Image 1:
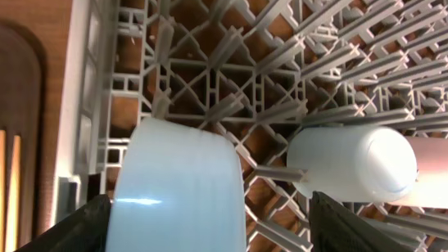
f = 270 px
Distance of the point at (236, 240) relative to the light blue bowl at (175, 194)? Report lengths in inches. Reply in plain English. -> roughly 1.0 inches
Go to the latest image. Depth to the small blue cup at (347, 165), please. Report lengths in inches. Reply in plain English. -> Estimated at 7.9 inches.
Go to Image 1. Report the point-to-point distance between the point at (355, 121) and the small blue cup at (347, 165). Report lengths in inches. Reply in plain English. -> I'd say 2.1 inches.
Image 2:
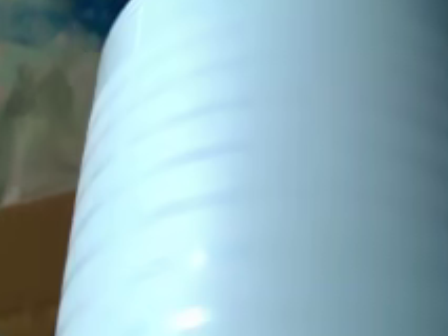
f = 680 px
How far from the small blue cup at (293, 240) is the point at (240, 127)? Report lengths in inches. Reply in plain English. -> 0.6 inches or so.
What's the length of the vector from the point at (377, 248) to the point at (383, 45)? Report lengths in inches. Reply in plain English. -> The distance is about 1.2 inches.
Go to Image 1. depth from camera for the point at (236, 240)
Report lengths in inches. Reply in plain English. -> Looks like 3.3 inches.
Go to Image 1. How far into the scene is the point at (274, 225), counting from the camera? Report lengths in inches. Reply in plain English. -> The camera is 9.6 inches from the point at (274, 225).
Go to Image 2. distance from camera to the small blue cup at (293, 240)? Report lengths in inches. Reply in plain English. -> About 2.8 inches from the camera.
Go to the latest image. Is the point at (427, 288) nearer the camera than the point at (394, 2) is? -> yes
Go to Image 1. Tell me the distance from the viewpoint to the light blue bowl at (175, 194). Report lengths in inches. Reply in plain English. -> 3.3 inches.
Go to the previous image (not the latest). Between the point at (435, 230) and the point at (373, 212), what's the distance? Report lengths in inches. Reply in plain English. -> Best guess: 2.3 inches.
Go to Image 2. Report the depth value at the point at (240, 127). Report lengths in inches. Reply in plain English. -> 3.2 inches from the camera.
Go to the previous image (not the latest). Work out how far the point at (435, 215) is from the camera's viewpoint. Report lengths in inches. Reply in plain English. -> About 12.5 inches from the camera.
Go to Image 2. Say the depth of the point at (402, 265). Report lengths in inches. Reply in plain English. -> Somewhere near 2.8 inches.
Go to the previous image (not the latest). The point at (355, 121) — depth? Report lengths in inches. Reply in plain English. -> Close to 9.3 inches.
